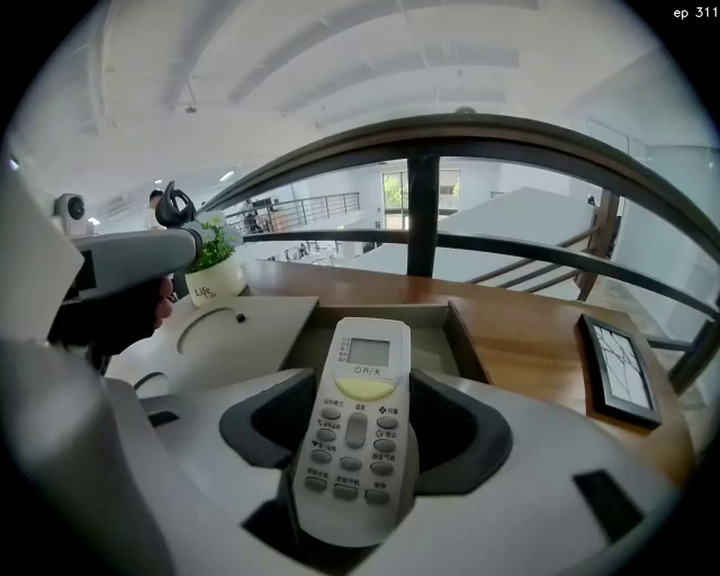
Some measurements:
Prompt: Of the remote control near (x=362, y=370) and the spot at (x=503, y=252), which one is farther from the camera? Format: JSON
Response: {"estimate": "spot at (x=503, y=252)"}

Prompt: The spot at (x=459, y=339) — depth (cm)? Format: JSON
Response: {"estimate_cm": 14.5}

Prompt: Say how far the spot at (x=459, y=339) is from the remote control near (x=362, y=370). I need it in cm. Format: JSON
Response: {"estimate_cm": 10.5}

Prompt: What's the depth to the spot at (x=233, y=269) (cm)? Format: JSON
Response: {"estimate_cm": 30.0}

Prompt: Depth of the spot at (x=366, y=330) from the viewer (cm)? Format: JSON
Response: {"estimate_cm": 10.7}

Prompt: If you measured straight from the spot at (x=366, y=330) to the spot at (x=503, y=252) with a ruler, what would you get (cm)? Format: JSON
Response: {"estimate_cm": 34.3}

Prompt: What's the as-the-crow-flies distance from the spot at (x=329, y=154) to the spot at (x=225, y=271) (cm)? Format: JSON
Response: {"estimate_cm": 32.5}

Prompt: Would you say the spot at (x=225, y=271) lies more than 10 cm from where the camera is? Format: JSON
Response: {"estimate": true}

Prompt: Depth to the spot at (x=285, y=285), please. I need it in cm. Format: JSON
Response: {"estimate_cm": 35.0}

